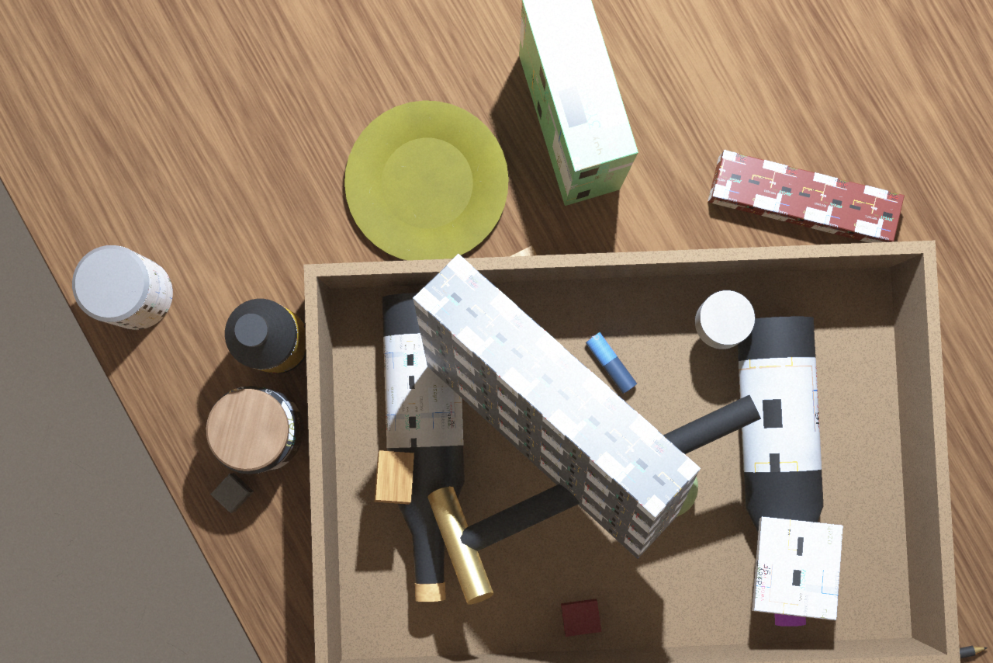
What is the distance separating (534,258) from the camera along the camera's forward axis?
4.567ft

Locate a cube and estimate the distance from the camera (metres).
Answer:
(232, 492), 1.468 metres

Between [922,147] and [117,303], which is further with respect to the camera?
[922,147]

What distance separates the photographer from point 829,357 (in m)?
1.50

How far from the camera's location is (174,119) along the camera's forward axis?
1.52 meters

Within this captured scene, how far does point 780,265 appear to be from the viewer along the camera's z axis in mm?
1456

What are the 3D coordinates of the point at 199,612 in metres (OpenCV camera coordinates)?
(-0.453, 0.428, 2.239)

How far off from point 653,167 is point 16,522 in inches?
49.10

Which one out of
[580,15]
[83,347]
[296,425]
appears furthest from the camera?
[83,347]

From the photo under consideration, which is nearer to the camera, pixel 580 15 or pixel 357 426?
pixel 580 15

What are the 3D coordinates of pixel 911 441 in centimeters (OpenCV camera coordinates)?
(41.2, 10.9, 145.8)

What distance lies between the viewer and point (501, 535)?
1.38 metres

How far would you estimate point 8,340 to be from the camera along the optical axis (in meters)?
2.27

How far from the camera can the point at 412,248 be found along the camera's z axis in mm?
1501

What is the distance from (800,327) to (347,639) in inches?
21.65

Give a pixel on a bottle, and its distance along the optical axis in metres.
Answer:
(266, 336), 1.347 metres

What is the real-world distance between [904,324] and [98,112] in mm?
853

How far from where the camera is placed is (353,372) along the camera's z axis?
150.2cm

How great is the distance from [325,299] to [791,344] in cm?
46.1
